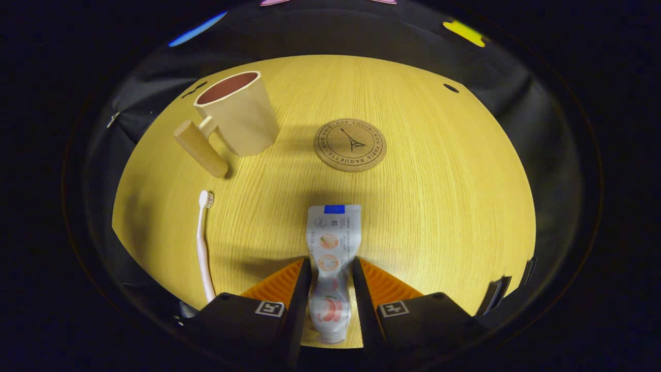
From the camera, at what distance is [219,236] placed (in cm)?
16.0

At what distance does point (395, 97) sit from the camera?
0.852 ft

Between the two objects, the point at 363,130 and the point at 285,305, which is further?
the point at 363,130

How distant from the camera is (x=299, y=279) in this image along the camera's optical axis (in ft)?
0.356

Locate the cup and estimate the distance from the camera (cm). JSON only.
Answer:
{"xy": [242, 115], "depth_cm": 13.6}

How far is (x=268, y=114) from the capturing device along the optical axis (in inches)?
6.62

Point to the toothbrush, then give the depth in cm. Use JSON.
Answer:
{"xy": [202, 242], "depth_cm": 14.7}

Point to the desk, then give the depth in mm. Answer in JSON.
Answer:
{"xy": [439, 207], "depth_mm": 173}

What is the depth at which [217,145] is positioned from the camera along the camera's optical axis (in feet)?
0.710

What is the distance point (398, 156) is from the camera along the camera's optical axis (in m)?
0.202

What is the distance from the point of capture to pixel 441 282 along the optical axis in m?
0.134

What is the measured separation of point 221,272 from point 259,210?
0.104m

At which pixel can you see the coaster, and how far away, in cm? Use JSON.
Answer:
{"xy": [350, 145], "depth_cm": 20.4}

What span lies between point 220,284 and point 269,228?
0.366 feet

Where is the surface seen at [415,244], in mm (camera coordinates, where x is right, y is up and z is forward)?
(93, -67, 156)

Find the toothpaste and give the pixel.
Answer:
[332, 248]

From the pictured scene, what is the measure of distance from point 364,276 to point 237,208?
0.161 m

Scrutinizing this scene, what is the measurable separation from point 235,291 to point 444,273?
248 millimetres

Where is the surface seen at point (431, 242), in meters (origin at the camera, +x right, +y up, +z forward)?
(0.114, -0.068, 0.156)

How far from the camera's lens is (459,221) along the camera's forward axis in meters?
0.164

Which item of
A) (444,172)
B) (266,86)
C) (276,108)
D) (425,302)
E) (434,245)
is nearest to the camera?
(425,302)

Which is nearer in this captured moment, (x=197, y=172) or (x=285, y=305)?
(x=285, y=305)
